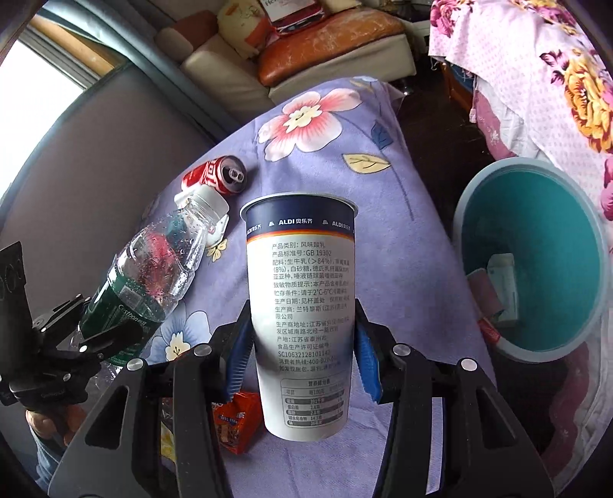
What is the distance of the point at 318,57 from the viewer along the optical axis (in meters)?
0.682

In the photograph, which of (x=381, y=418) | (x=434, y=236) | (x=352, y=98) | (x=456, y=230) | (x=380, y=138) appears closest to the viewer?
(x=381, y=418)

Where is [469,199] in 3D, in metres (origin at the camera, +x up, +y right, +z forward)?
(0.053, 0.184, 0.210)

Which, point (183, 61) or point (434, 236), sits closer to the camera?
point (434, 236)

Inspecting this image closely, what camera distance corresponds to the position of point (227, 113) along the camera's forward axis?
0.852 m

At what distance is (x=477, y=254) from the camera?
0.254 meters

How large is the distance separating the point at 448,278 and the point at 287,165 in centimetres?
22.1

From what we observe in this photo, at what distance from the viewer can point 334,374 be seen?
8.8 cm

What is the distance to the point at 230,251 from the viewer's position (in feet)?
0.927

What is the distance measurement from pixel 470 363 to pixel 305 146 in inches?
10.84

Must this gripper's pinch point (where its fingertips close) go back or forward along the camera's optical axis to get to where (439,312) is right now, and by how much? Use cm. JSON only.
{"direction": "forward", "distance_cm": 1.9}

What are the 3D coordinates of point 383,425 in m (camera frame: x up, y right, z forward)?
(-0.134, 0.061, 0.132)

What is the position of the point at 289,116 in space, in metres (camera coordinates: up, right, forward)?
(0.203, -0.020, 0.326)

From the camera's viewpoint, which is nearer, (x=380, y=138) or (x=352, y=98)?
(x=380, y=138)

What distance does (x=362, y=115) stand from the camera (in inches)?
10.05

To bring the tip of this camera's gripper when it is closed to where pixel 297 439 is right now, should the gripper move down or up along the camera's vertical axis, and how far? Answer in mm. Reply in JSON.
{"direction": "down", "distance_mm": 51}

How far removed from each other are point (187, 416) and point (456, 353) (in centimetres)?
16.7

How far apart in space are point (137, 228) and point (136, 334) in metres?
0.510

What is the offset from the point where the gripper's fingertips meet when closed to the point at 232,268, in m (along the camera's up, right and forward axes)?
(0.011, -0.083, 0.139)

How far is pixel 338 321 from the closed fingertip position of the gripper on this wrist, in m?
0.041

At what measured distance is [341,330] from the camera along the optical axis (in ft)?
0.303

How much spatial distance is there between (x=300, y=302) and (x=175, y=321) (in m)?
0.287

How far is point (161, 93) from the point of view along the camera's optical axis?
759 millimetres

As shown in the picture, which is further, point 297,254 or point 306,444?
point 306,444

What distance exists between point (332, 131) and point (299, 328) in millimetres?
250

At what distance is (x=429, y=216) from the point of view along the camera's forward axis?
0.180m

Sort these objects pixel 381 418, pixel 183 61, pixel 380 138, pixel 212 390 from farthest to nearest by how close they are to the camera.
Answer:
pixel 183 61 → pixel 380 138 → pixel 381 418 → pixel 212 390
